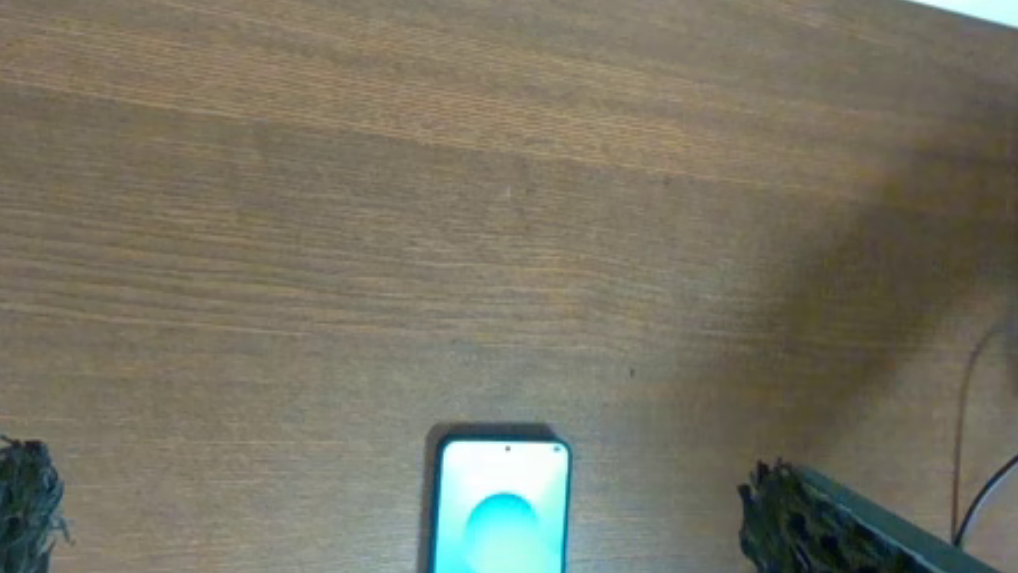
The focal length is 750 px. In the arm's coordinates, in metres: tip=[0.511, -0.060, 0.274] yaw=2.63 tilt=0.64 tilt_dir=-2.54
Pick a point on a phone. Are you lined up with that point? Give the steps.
Phone: at (499, 507)
Where the gripper would land if lowered vertically: (230, 363)
Error right in the picture ≈ 0.140 m
Error up in the picture ≈ -0.075 m
Picture right, in the arm's axes = (cos(yaw), sin(yaw)) = (cos(2.63), sin(2.63)) = (-0.872, 0.490)
Picture up, in the arm's axes = (-sin(yaw), cos(yaw)) = (-0.490, -0.872)
Move = error right × picture right + error up × picture up = 0.140 × (-0.872, 0.490) + (-0.075) × (-0.490, -0.872) = (-0.085, 0.134) m
Goal = tip + move = (0.511, -0.060) + (-0.085, 0.134) = (0.426, 0.074) m
Distance to move = √((-0.085)² + 0.134²) = 0.159 m
Lined up (within 0.02 m)? 0.159 ≥ 0.02, so no
